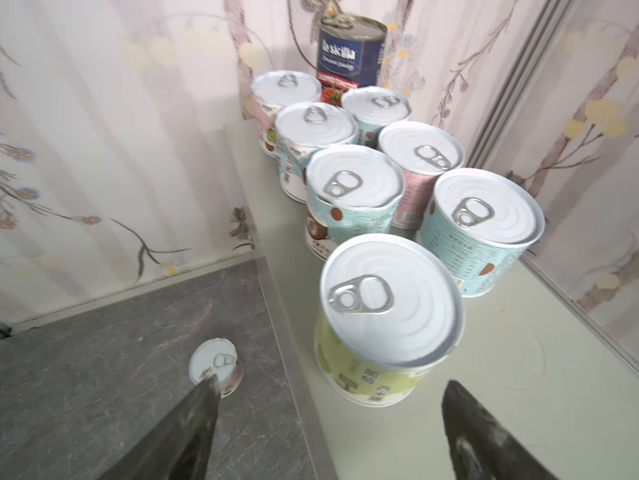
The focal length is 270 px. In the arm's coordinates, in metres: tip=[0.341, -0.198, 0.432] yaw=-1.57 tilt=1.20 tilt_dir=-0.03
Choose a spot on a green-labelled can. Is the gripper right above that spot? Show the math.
Green-labelled can: pixel (386, 320)
Going straight down, the gripper lands at: (317, 431)
Offset right in the picture ≈ 0.031 m
Offset up in the picture ≈ 0.035 m
Picture right, in the arm's axes = (cos(yaw), sin(yaw)) = (cos(-1.57), sin(-1.57)) = (0.001, -1.000)
Picture up, in the arm's axes = (-sin(yaw), cos(yaw)) = (1.000, 0.001)
Move = offset right × picture right + offset up × picture up = 0.031 × (0.001, -1.000) + 0.035 × (1.000, 0.001) = (0.035, -0.031) m
Goal = tip + move = (0.341, -0.198) + (0.035, -0.031) = (0.376, -0.229) m
Distance to move = √(0.035² + (-0.031)²) = 0.047 m
Lined up (within 0.02 m)? 0.047 ≥ 0.02, so no
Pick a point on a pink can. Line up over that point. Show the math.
Pink can: pixel (214, 365)
Going straight down, the gripper lands at: (317, 431)
Offset right in the picture ≈ -0.157 m
Offset up in the picture ≈ 0.124 m
Picture right, in the arm's axes = (cos(yaw), sin(yaw)) = (cos(-1.57), sin(-1.57)) = (0.001, -1.000)
Picture up, in the arm's axes = (-sin(yaw), cos(yaw)) = (1.000, 0.001)
Move = offset right × picture right + offset up × picture up = -0.157 × (0.001, -1.000) + 0.124 × (1.000, 0.001) = (0.124, 0.157) m
Goal = tip + move = (0.341, -0.198) + (0.124, 0.157) = (0.465, -0.041) m
Distance to move = √(0.124² + 0.157²) = 0.200 m
Lined up to begin with (within 0.02 m)? 0.200 ≥ 0.02, so no
